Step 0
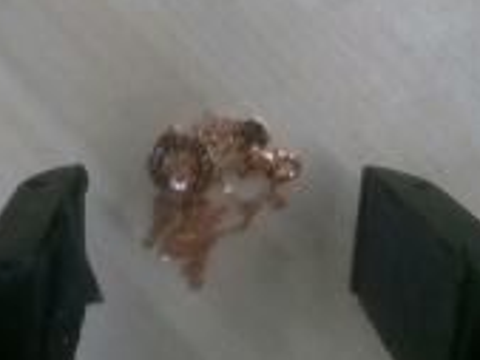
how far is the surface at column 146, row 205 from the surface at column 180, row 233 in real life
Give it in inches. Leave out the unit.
0.4
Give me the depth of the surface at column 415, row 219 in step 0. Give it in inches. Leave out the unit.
3.3
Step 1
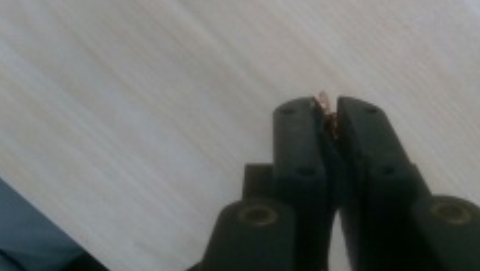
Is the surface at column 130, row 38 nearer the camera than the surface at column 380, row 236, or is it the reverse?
surface at column 380, row 236
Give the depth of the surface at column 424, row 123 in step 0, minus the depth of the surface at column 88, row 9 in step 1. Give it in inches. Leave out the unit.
-2.7
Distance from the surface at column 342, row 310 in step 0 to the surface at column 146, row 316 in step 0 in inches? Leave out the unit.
1.6
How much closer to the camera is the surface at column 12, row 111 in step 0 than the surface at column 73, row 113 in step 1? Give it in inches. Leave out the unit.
3.6
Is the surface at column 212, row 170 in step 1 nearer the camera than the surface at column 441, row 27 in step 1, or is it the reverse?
surface at column 441, row 27 in step 1
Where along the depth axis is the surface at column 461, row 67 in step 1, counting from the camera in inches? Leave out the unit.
7.2
